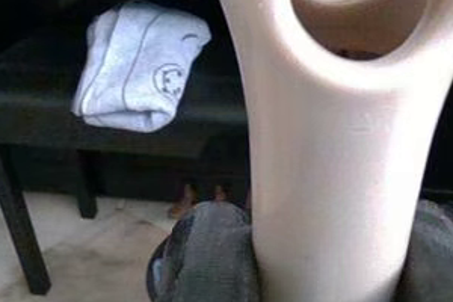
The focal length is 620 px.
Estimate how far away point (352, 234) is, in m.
0.072
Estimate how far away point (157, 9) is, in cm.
92.8
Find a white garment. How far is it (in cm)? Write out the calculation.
Location: (145, 46)
Edge pixels: (87, 54), (186, 81)
Size in the image = √((186 - 87)² + (81 - 54)²) = 103 px
Real size ≈ 14.9 cm
Distance = focal length × real size / size in the image = 620 × 14.9 / 103 = 89.7 cm
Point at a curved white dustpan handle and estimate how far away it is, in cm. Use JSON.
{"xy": [340, 129], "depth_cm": 6.3}
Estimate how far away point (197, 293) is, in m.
0.073
